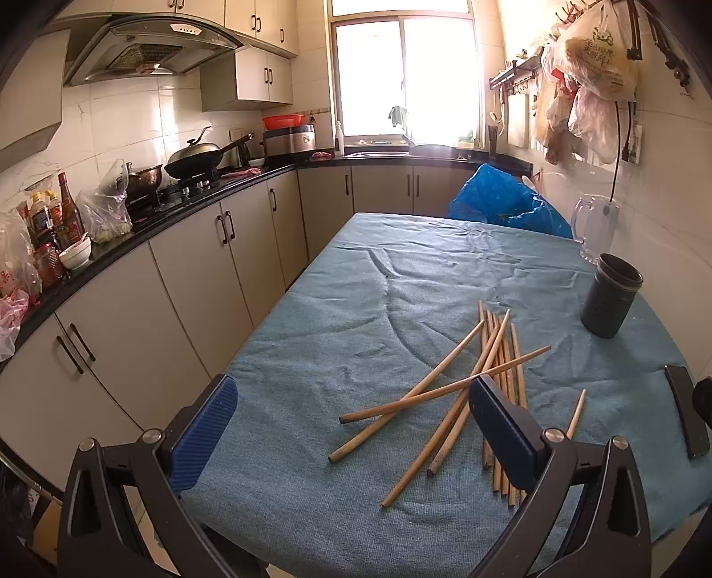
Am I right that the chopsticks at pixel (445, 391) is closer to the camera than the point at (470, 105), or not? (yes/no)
yes
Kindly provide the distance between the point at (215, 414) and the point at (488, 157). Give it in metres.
2.121 m
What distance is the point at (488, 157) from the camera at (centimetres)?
161.3 cm
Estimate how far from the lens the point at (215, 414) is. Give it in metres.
0.087 m
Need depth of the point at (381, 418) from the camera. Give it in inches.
8.4 in
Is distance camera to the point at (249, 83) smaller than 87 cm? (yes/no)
no
